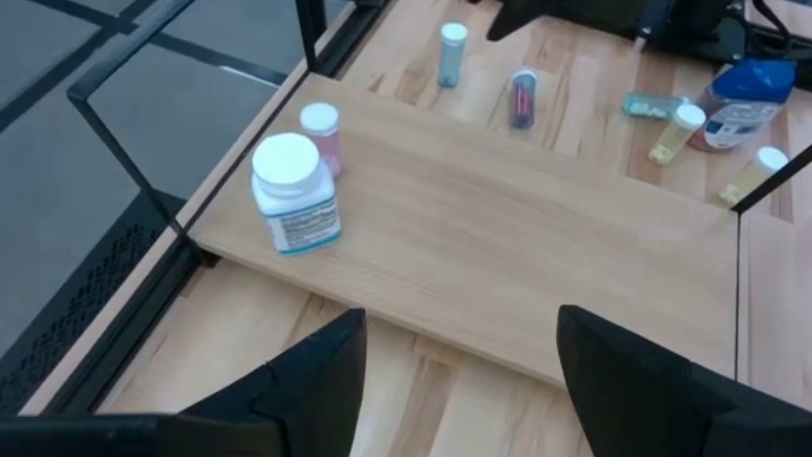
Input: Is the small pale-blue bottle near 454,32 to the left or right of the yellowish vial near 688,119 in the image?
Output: Left
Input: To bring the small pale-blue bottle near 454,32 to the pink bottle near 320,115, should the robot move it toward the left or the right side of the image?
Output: Left
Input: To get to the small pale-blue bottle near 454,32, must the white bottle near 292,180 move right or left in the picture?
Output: Right
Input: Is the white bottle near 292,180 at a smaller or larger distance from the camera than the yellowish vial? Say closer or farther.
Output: Closer
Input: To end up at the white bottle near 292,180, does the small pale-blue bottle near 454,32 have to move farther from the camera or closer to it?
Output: Closer
